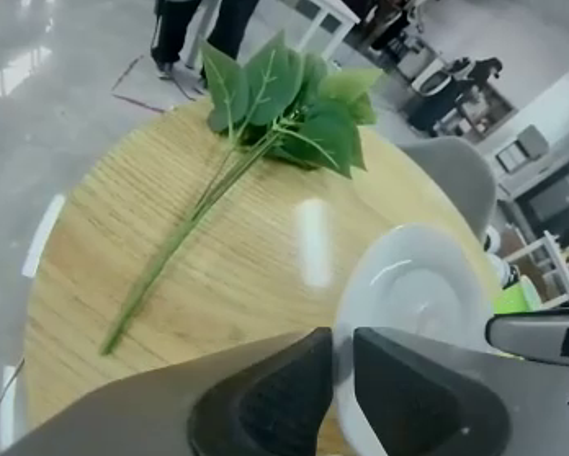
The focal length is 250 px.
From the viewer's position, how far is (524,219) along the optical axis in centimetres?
361.0

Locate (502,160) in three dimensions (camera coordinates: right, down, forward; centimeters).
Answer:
(285.8, -87.0, 240.5)

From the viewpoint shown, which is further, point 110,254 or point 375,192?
point 375,192

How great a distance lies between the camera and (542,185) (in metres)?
3.315

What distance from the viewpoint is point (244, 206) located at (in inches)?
7.39

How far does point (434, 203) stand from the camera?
36.5 centimetres

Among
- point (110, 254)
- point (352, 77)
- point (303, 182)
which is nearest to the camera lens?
point (110, 254)

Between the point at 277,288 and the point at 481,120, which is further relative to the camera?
the point at 481,120

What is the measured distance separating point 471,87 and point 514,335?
3.972 m

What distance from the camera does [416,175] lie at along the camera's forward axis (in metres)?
0.385

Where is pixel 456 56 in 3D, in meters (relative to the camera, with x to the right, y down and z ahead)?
(2.670, -2.799, 2.806)

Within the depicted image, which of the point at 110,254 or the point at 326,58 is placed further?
the point at 326,58

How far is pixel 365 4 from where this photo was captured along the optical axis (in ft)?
11.872

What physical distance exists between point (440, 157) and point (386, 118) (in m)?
2.363

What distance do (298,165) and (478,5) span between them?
5.168 metres

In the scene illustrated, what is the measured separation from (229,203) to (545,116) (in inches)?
174.06

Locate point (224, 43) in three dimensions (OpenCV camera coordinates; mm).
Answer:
(-331, -892, 1045)

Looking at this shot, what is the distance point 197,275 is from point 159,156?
9.2cm

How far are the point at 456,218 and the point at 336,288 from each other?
1.156 feet

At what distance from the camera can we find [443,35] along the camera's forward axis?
2.955 metres

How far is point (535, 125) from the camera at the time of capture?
2.235m

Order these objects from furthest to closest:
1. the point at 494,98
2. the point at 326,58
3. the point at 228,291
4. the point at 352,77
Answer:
the point at 494,98, the point at 326,58, the point at 352,77, the point at 228,291

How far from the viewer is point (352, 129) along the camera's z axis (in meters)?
0.212
